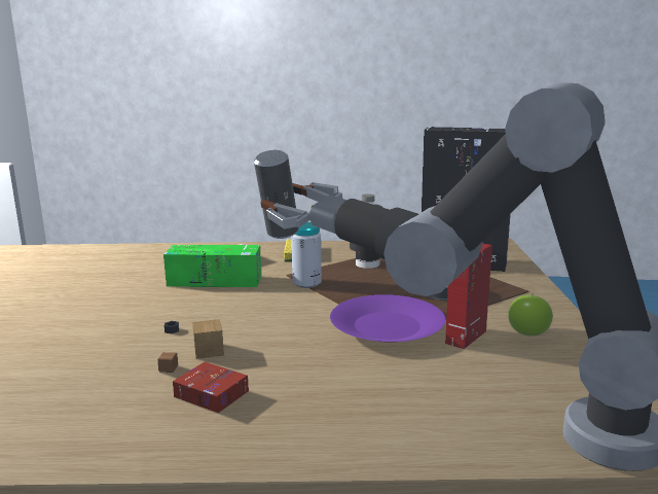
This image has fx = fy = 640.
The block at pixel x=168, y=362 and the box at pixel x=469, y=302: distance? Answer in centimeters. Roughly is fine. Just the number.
51
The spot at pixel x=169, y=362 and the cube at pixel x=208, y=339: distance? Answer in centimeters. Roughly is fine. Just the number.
8
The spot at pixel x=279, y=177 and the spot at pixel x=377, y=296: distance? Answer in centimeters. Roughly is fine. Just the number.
41
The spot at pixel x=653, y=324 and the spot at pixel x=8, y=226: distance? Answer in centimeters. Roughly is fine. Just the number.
200
